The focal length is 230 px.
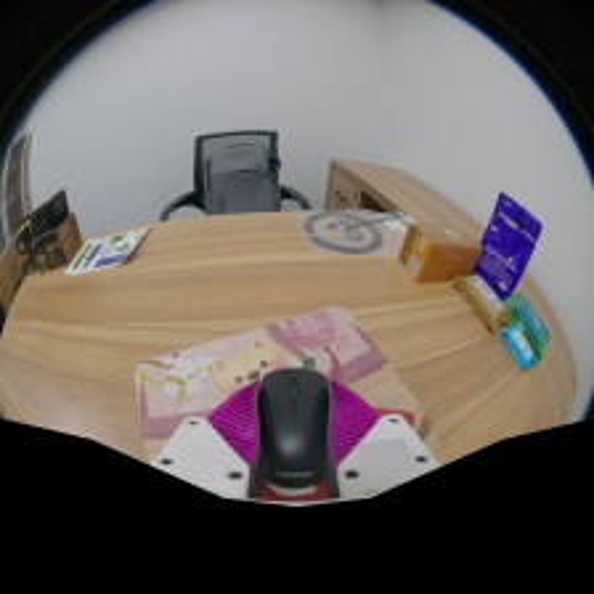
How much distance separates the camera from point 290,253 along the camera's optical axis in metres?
0.364

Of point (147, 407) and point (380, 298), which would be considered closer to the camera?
point (147, 407)

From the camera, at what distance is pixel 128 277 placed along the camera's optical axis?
293 mm

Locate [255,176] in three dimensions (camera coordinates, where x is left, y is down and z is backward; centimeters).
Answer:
(18.0, -51.9, -90.4)

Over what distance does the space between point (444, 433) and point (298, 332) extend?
0.198 meters

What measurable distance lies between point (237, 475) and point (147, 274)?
1.088ft

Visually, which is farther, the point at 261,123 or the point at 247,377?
the point at 261,123

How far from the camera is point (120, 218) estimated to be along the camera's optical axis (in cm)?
130.1

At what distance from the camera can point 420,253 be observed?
31.9 cm

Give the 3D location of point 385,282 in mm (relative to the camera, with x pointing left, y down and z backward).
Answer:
(-133, -20, -333)

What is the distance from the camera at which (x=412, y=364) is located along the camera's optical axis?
23.1cm

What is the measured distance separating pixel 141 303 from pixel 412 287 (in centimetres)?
39.3

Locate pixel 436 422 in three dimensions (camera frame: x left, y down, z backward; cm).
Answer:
(-14.2, 13.0, -17.8)

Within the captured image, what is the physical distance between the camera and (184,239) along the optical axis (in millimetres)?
376

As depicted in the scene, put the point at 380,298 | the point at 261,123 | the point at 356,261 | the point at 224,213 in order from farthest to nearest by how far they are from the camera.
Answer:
the point at 261,123 → the point at 224,213 → the point at 356,261 → the point at 380,298

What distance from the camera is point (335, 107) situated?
1117 mm

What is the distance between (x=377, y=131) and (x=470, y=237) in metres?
1.410

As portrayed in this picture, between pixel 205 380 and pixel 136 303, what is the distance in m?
0.159

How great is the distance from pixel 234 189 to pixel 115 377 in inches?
35.21

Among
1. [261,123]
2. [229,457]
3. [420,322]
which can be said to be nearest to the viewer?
[229,457]

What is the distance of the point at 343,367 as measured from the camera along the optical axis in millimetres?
222

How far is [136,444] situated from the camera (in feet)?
0.445

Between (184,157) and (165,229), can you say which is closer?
(165,229)
